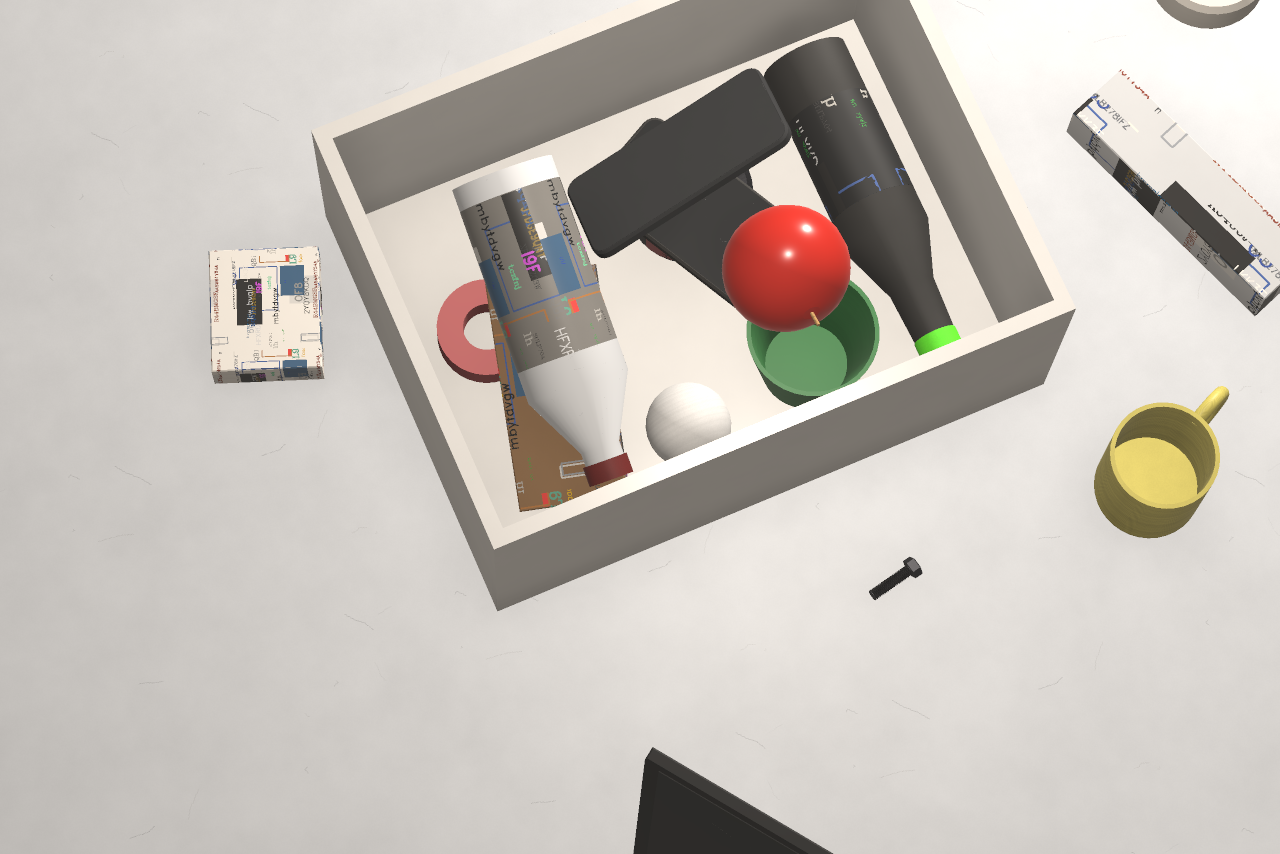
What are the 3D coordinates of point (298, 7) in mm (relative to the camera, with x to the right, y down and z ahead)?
(-236, -290, 2706)

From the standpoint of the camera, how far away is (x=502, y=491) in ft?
8.571

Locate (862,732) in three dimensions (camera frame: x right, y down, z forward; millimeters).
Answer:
(146, 201, 2576)

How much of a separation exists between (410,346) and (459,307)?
0.548 ft

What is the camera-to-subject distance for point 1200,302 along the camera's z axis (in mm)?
2662

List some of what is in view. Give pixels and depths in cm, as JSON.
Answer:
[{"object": "mug", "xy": [1159, 466], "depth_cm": 262.6}, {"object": "box", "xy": [266, 315], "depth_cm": 261.4}]

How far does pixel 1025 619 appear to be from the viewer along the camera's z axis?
2.600 metres

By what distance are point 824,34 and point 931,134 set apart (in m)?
0.131

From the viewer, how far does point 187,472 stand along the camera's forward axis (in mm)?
2614

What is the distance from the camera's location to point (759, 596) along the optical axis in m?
2.600

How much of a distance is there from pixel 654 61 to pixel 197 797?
0.574 m

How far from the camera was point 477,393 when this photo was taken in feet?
8.630

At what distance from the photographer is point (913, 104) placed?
2.639 metres

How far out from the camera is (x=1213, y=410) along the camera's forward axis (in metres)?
2.571

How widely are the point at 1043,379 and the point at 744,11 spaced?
1.043 feet
